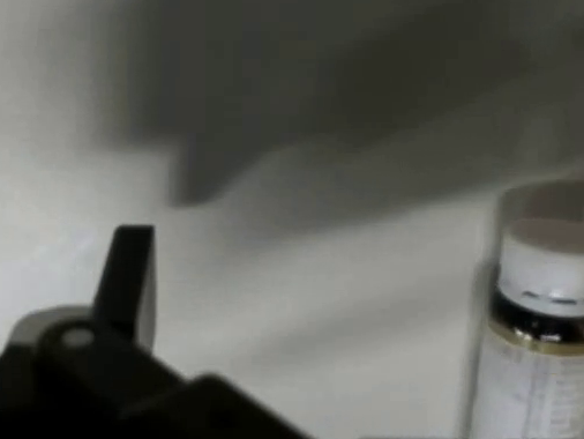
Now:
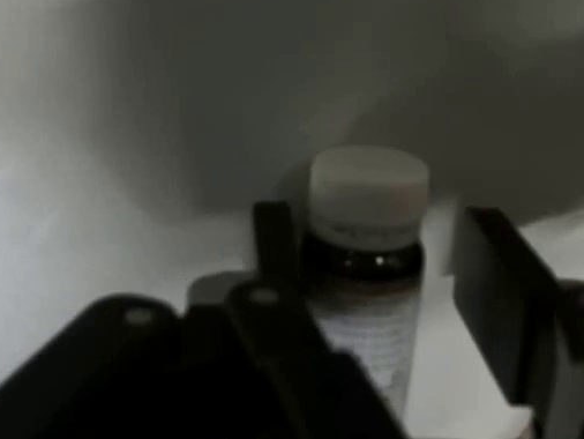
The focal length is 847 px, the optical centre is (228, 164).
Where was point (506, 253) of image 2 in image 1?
on the gripper
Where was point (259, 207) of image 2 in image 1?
moved
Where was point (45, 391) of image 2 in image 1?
on the gripper
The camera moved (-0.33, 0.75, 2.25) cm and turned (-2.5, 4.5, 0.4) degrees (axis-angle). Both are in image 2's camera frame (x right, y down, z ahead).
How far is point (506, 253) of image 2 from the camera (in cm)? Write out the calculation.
Same point in image 1: it moves with the camera, so can't triangulate
Estimated depth ≈ 14.7 cm
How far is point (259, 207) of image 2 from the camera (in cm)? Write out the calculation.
Same point in image 1: it moved, so can't triangulate
Estimated depth ≈ 16.3 cm
